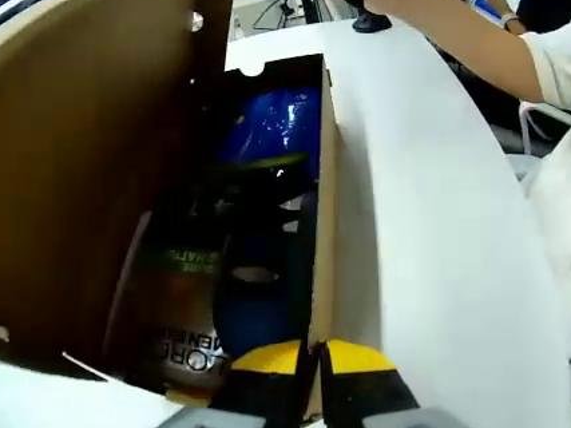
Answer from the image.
How far back is the spot at pixel [95, 313] relative to the spot at pixel [286, 384], as seen by the camera?

around 8cm

Checking: how far is the spot at pixel [177, 399] from my camera right now?

around 10cm

What's the camera's distance to the spot at pixel [464, 130]?

around 26cm

